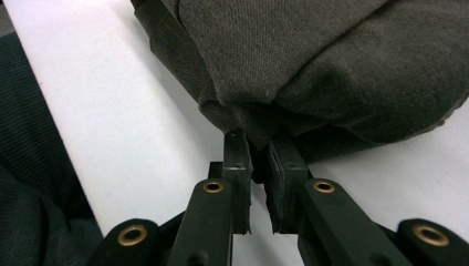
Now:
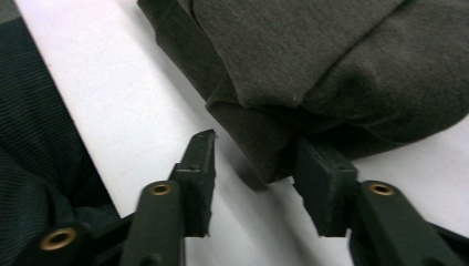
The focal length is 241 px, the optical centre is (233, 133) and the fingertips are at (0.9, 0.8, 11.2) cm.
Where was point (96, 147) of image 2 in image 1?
[84, 167]
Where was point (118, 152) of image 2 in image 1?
[105, 172]
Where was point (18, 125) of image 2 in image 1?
[14, 138]
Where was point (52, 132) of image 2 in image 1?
[48, 144]
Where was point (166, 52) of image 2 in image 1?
[159, 59]
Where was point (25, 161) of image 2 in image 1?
[21, 173]
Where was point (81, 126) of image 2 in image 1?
[69, 146]
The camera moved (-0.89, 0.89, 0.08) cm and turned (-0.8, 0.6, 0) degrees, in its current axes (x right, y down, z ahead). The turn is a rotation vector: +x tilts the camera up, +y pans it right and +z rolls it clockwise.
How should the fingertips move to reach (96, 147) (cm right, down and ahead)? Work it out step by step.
Same point in image 1: (84, 167)
Lens distortion: small
Without the rotation = (84, 167) rotated by (0.8, -0.6, 0) degrees = (81, 164)
Disparity in y = 164 − 147 = 17 px
Pixels from centre = 164 − 133 = 31 px
Depth = (focal length × move down − pixels from centre × move ahead) / disparity = (241 × 0.89 − 31 × 0.08) / 17 = (214.49 − 2.48) / 17 = 212.01 / 17 = 12.5 cm
Right of the camera = (x − centre x) × depth / focal length = (96 − 233) × 12.5 / 241 = -7.1 cm
Down from the camera = (y − centre y) × depth / focal length = (147 − 133) × 12.5 / 241 = 0.7 cm
From the fingertips = (right, down, depth) − fingertips = (-7.1, 0.7, 12.5) − (0.9, 0.8, 11.2) = (-8.0, -0.1, 1.3) cm
Between the fingers? no
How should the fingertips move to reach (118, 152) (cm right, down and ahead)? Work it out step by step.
Same point in image 1: (105, 172)
Lens distortion: small
Without the rotation = (105, 172) rotated by (0.8, -0.6, 0) degrees = (102, 169)
Disparity in y = 169 − 152 = 17 px
Pixels from centre = 169 − 133 = 36 px
Depth = (focal length × move down − pixels from centre × move ahead) / disparity = (241 × 0.89 − 36 × 0.08) / 17 = (214.49 − 2.88) / 17 = 211.61 / 17 = 12.4 cm
Right of the camera = (x − centre x) × depth / focal length = (118 − 233) × 12.4 / 241 = -5.9 cm
Down from the camera = (y − centre y) × depth / focal length = (152 − 133) × 12.4 / 241 = 1.0 cm
From the fingertips = (right, down, depth) − fingertips = (-5.9, 1.0, 12.4) − (0.9, 0.8, 11.2) = (-6.8, 0.2, 1.2) cm
Between the fingers? no
